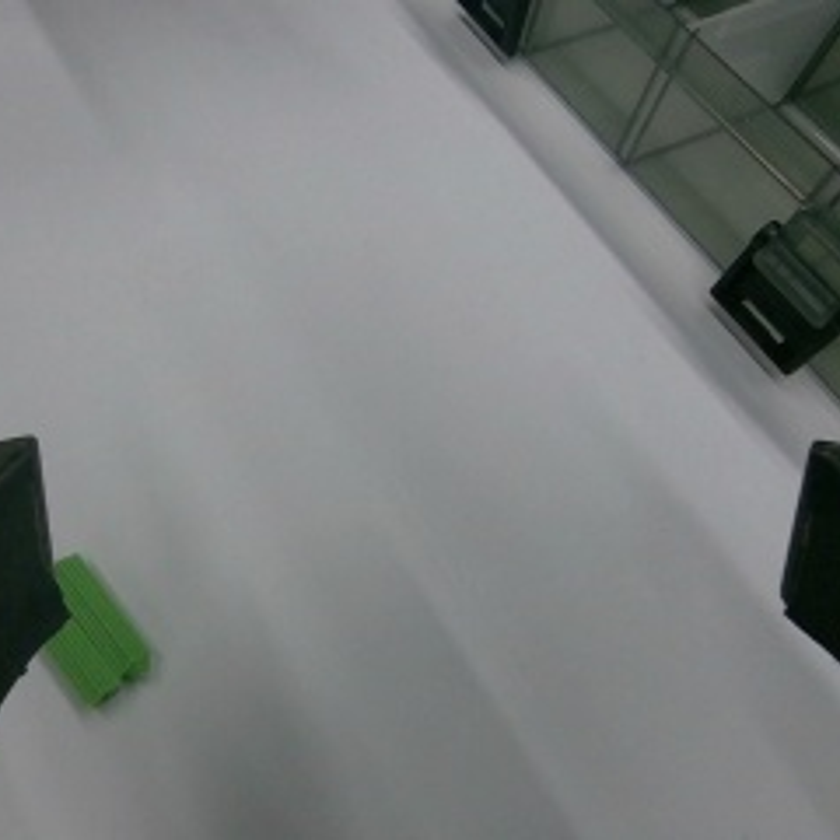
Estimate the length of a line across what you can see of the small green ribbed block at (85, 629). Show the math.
Actual size ≈ 1.4 cm
Edge pixels: (49, 654), (118, 607)
Apparent size = √((118 - 49)² + (654 - 607)²) = 83 px
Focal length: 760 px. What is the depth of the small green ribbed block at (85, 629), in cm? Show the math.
Depth = focal length · actual size / apparent size = 760 · 1.4 / 83 = 12.8 cm
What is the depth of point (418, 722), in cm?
13.7
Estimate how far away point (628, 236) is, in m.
0.194
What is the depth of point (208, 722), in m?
0.135
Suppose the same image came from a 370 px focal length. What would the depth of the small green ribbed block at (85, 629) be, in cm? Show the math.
Depth = focal length · actual size / apparent size = 370 · 1.4 / 83 = 6.2 cm
